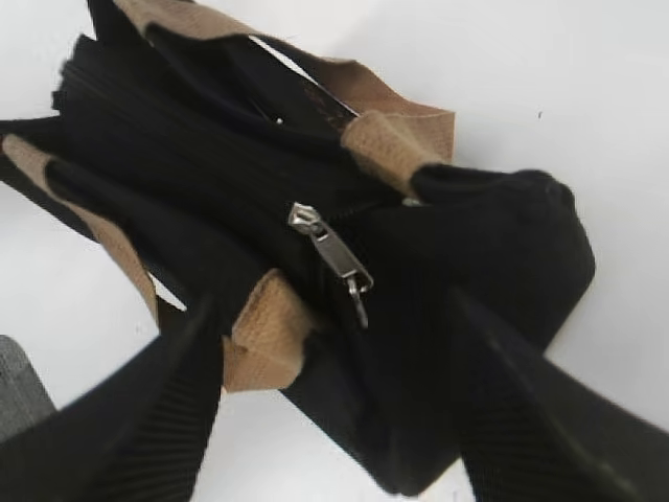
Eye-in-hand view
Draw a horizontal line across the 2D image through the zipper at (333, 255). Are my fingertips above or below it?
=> below
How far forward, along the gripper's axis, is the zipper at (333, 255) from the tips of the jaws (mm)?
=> about 75 mm
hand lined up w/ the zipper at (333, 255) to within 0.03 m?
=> yes
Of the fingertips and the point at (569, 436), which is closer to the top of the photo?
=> the fingertips
